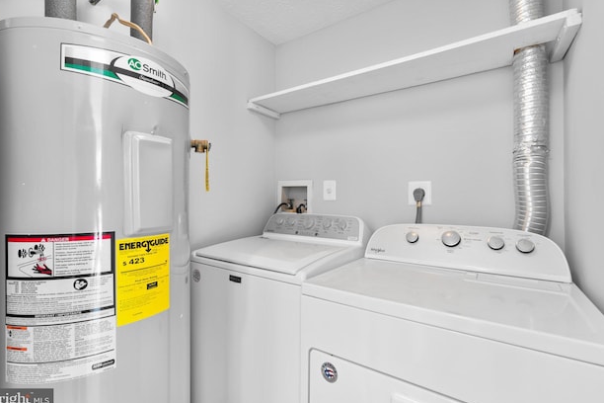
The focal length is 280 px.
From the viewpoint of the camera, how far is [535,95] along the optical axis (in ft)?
3.58

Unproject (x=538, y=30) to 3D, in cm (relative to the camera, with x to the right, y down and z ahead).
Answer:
(85, -61, 99)

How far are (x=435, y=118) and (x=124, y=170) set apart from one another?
140 cm

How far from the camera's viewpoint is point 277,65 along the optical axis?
6.64 ft

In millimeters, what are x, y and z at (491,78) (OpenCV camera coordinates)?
(888, -574, 1286)

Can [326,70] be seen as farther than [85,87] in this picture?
Yes

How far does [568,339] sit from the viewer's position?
554 mm

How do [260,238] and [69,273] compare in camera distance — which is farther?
[260,238]

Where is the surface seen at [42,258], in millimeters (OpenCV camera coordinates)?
(-575, 126, 609)

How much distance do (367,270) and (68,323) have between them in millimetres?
925

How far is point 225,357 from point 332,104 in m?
1.50

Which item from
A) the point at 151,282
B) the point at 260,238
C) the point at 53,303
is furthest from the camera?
the point at 260,238

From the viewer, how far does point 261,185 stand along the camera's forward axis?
1897 millimetres

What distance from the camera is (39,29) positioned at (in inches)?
23.9

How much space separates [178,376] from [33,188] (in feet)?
2.18

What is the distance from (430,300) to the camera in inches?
29.9

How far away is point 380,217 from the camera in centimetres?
159

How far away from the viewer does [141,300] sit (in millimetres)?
725

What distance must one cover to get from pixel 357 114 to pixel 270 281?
1152 millimetres

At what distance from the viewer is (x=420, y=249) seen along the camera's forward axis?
3.92 feet

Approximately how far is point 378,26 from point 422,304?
1558 mm

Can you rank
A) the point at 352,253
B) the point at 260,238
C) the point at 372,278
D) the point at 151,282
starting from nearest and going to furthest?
1. the point at 151,282
2. the point at 372,278
3. the point at 352,253
4. the point at 260,238

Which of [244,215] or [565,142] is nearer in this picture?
[565,142]
